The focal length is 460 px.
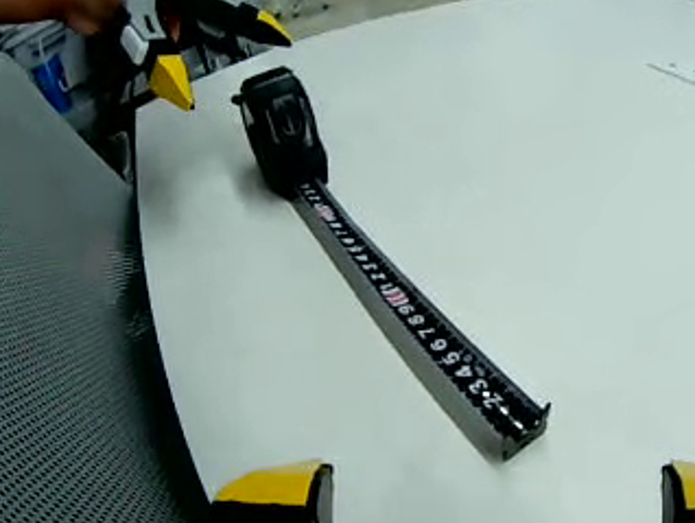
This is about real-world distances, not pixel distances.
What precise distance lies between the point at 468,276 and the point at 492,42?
44.5cm

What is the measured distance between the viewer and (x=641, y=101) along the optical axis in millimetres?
382

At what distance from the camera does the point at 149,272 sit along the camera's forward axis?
325 millimetres

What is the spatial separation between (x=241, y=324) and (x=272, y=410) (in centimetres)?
6.3

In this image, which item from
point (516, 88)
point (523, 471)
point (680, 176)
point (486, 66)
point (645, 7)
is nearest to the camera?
point (523, 471)

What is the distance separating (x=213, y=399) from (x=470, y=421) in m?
0.133

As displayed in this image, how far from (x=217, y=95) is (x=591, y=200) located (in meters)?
0.493

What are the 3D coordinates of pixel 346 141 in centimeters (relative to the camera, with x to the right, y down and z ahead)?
(-0.4, -10.6, 40.5)

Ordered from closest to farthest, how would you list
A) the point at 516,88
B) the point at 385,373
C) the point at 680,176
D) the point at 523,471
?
1. the point at 523,471
2. the point at 385,373
3. the point at 680,176
4. the point at 516,88

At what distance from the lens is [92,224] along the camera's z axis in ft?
1.141

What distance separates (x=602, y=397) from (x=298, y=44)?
0.689m

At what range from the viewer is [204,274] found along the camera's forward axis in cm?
30.9

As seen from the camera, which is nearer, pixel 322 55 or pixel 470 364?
pixel 470 364

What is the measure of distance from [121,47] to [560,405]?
0.408 m

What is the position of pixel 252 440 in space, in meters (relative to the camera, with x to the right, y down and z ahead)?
(-0.050, 0.084, 0.211)

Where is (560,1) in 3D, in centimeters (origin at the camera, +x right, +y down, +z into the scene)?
(38.2, -51.5, 73.1)

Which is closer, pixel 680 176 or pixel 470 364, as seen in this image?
pixel 470 364

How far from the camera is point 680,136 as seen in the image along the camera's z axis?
0.323 m

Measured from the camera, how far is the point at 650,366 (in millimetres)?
185

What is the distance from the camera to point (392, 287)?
0.253 m

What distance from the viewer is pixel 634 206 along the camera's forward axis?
10.62 inches

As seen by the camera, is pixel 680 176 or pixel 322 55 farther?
pixel 322 55

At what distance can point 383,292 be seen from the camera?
0.251 metres
